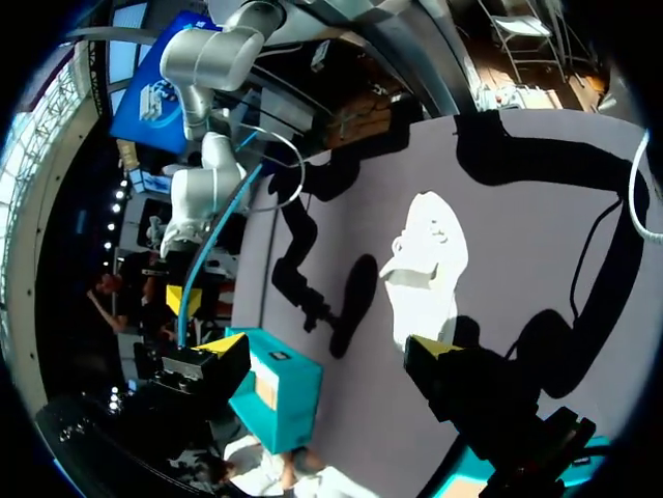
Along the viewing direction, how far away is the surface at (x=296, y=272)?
Maybe 672 millimetres.

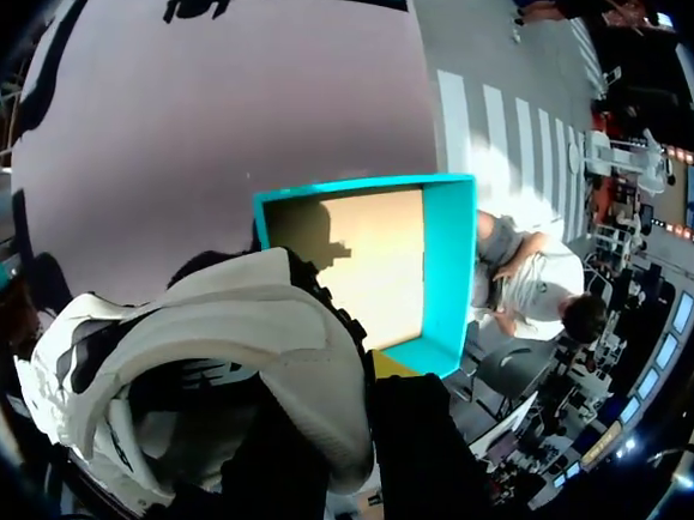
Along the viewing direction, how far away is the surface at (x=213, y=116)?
Maybe 300 millimetres.

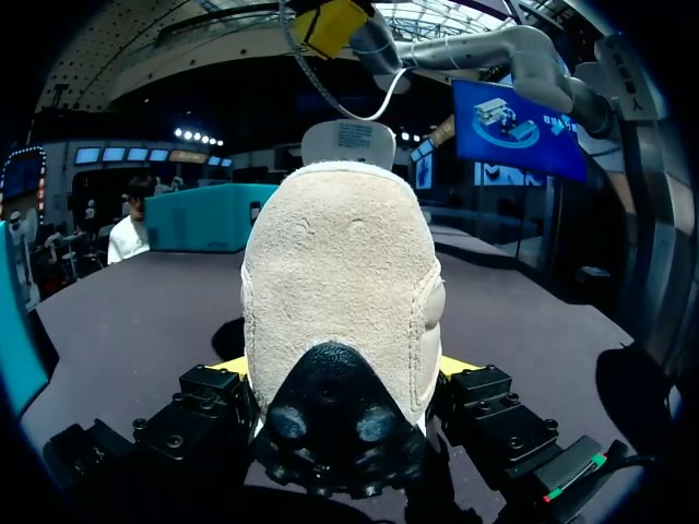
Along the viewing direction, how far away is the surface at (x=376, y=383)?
Maybe 64 millimetres.

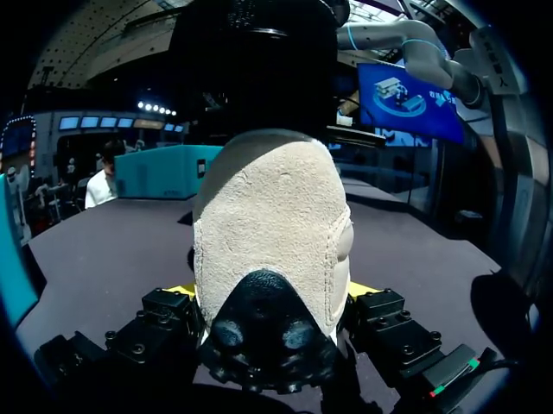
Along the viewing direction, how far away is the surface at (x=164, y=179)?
Maybe 412 millimetres.

